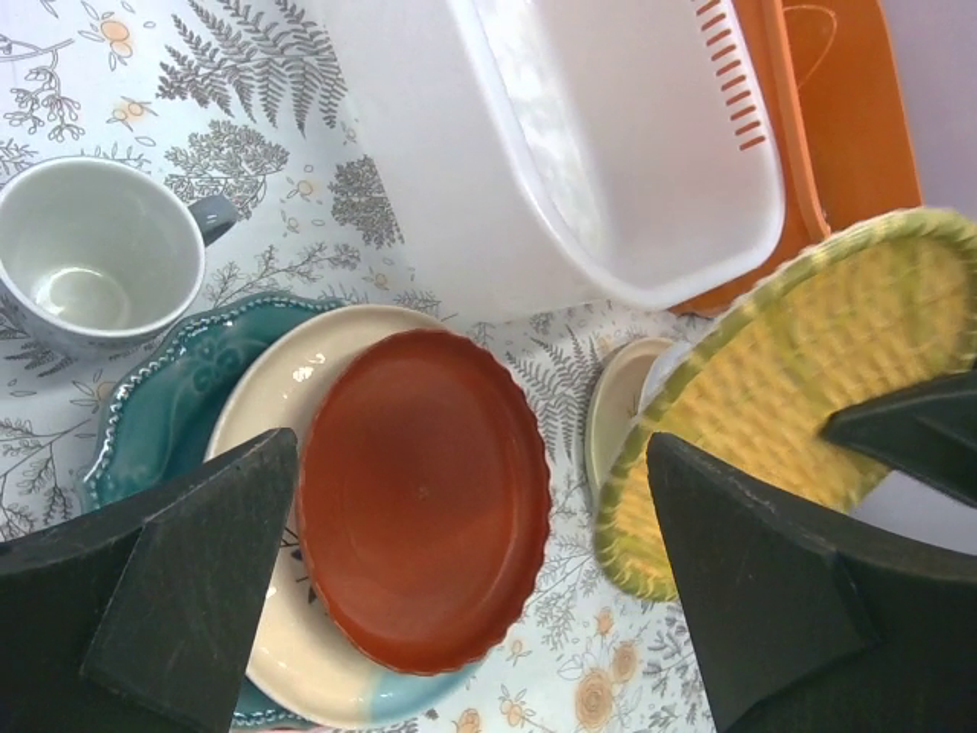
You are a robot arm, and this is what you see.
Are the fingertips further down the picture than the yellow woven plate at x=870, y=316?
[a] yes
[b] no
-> [a]
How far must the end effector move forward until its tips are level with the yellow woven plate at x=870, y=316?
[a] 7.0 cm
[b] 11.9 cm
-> [a]
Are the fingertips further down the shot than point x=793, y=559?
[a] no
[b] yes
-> [a]
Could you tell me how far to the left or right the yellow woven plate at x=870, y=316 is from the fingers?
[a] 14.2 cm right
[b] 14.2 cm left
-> [a]
